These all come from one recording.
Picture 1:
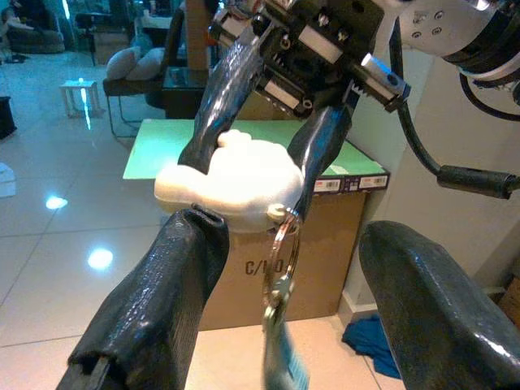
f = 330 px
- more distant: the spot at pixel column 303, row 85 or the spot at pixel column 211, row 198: The spot at pixel column 303, row 85
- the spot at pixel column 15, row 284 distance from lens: 1044 millimetres
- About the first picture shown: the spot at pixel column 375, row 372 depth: 916 millimetres
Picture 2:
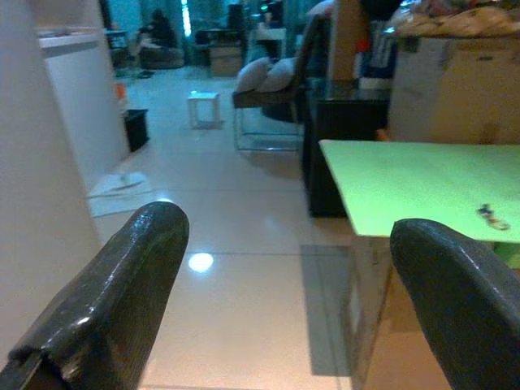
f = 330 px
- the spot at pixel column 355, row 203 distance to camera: 578 millimetres
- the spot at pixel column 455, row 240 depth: 79 millimetres
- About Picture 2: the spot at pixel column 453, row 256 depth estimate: 76 millimetres
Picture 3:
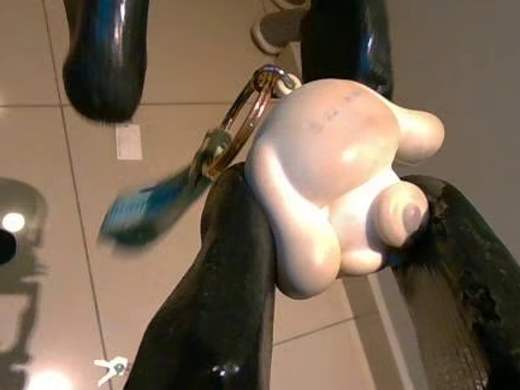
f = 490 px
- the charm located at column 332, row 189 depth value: 83 millimetres
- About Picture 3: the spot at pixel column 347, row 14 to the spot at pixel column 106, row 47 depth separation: 43 millimetres
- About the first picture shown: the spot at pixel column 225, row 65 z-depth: 142 millimetres
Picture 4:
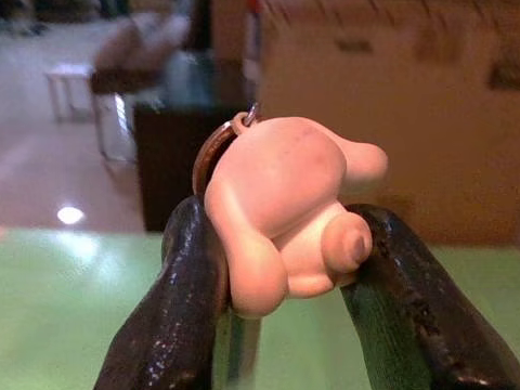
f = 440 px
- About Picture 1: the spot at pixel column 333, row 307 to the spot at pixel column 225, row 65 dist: 978 millimetres
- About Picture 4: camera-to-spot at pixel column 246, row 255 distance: 76 millimetres
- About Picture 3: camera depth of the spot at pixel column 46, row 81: 908 millimetres
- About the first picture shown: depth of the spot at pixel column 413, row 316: 71 millimetres
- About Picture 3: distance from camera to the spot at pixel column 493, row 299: 63 millimetres
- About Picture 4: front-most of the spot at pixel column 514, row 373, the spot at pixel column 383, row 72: The spot at pixel column 514, row 373
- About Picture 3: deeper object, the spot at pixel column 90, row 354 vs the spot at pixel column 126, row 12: The spot at pixel column 90, row 354
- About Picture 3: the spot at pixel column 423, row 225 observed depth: 82 millimetres
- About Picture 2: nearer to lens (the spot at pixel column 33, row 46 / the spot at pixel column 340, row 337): The spot at pixel column 33, row 46
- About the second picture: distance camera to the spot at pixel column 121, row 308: 63 millimetres
